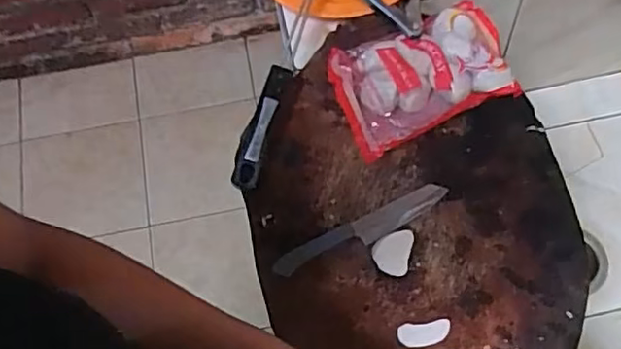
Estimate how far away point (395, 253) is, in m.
0.578
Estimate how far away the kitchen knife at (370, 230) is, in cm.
58.7
